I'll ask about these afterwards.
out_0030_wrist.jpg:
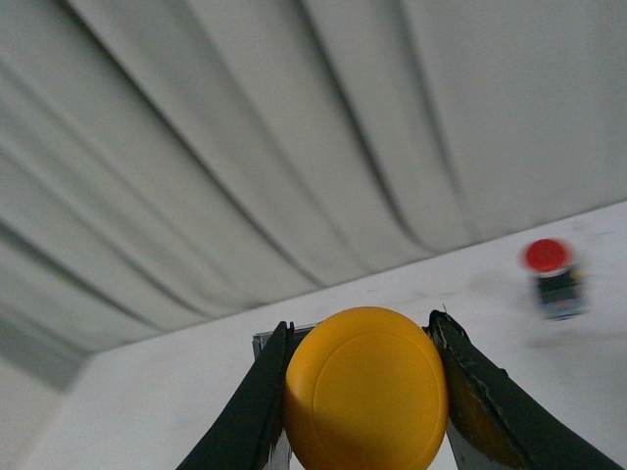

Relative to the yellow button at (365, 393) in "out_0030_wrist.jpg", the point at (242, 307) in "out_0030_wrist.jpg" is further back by 23.0 inches.
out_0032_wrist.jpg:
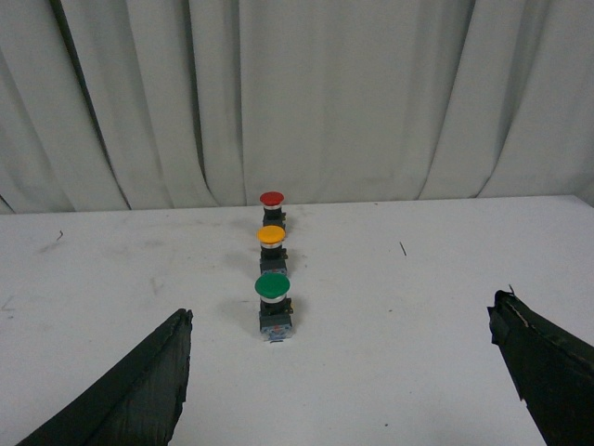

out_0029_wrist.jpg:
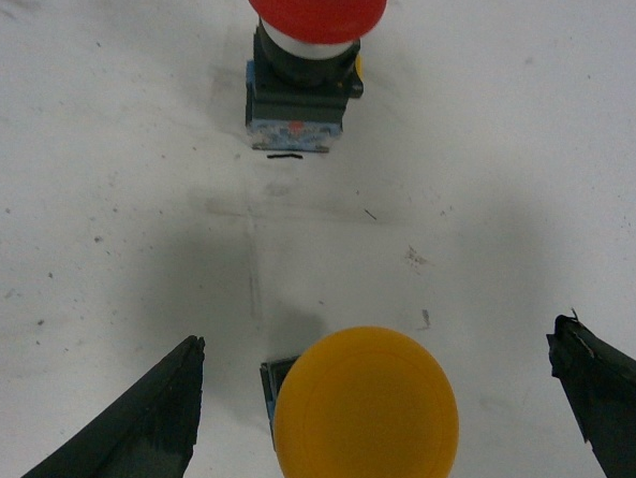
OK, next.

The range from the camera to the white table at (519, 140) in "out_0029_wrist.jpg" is 8.0 inches.
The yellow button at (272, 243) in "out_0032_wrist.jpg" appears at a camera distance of 19.2 inches.
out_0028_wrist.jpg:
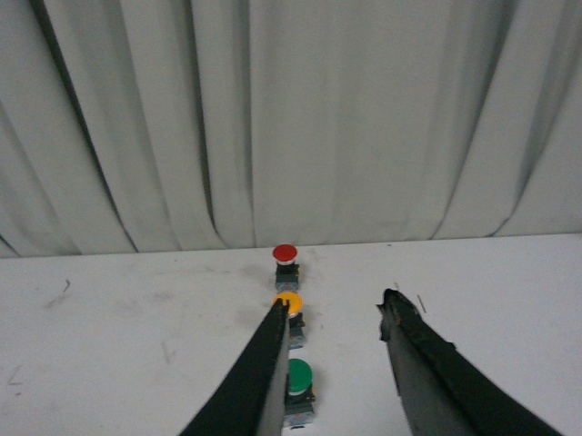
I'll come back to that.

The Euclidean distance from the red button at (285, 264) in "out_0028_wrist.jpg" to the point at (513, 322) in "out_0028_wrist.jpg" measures 13.4 inches.
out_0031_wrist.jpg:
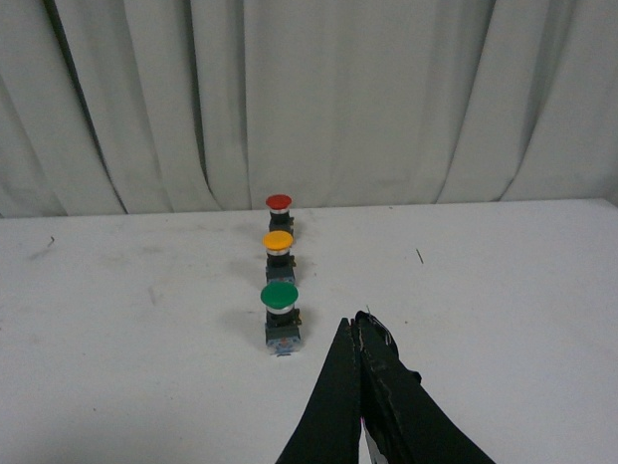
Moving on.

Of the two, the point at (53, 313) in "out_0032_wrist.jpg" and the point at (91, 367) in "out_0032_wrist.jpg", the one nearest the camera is the point at (91, 367) in "out_0032_wrist.jpg".
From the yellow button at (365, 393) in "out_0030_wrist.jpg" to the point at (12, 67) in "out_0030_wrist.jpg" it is 18.6 inches.
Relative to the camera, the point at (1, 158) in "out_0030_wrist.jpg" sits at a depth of 18.5 inches.
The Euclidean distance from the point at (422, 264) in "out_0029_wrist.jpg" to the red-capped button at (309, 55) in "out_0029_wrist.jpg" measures 3.8 inches.
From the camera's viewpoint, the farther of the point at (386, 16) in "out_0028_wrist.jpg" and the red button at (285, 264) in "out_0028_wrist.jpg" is the red button at (285, 264) in "out_0028_wrist.jpg".
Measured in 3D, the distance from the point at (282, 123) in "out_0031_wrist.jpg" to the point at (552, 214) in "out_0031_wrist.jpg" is 19.3 inches.
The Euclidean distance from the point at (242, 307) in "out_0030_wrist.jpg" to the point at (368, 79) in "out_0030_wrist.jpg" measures 17.5 inches.
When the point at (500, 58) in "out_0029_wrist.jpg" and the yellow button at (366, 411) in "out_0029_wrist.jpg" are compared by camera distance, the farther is the point at (500, 58) in "out_0029_wrist.jpg".
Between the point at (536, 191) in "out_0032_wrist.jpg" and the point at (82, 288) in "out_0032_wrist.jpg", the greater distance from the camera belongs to the point at (536, 191) in "out_0032_wrist.jpg".
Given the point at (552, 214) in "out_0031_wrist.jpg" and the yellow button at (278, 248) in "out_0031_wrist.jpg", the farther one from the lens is the point at (552, 214) in "out_0031_wrist.jpg".
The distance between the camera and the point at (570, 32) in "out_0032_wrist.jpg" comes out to 21.2 inches.
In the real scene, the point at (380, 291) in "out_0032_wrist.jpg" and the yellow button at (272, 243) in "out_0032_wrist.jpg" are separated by 6.3 inches, point to point.
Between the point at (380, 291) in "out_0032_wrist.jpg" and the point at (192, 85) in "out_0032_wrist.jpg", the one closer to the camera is the point at (380, 291) in "out_0032_wrist.jpg".
